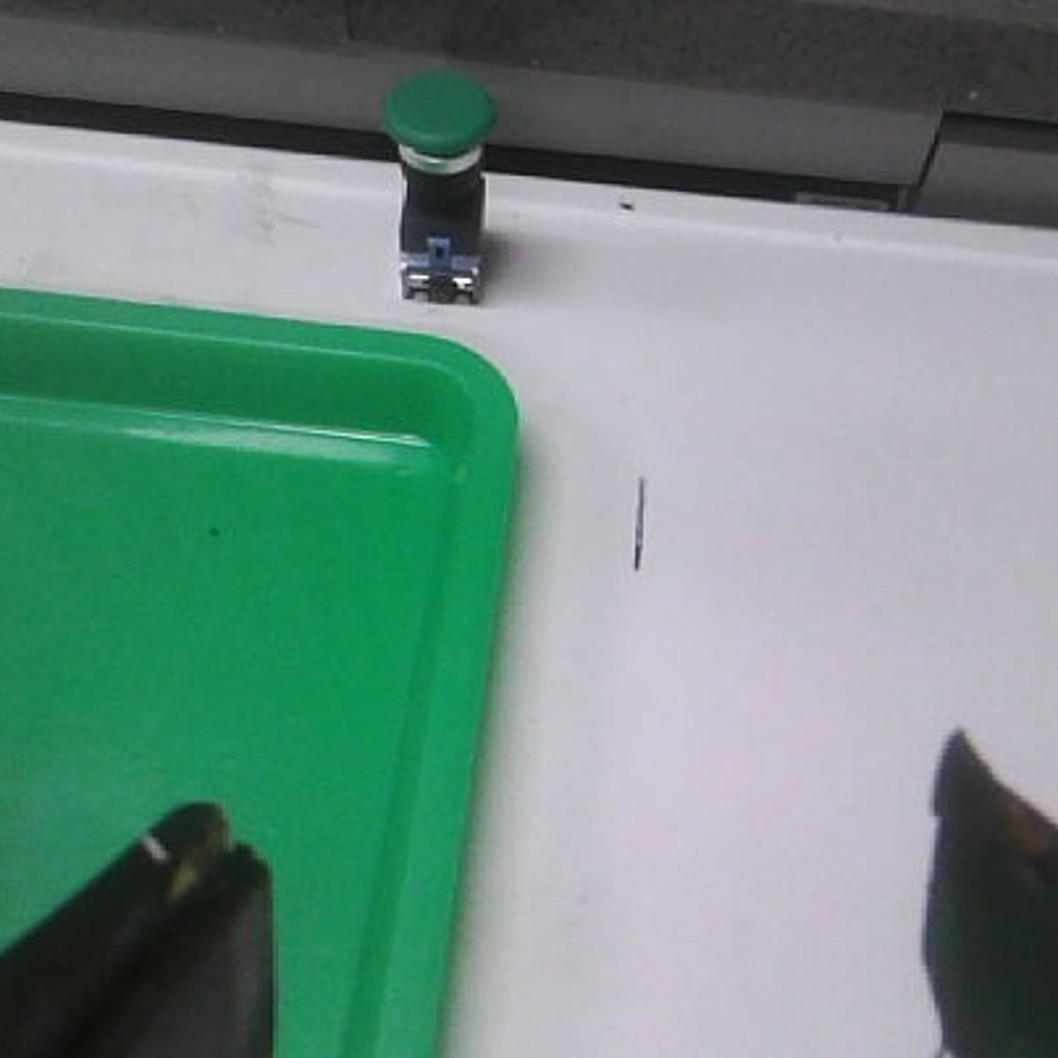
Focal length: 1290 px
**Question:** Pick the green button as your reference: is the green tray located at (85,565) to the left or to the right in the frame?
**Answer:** Left

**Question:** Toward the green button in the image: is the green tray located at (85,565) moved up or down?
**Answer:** Up

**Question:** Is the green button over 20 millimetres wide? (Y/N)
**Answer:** Y

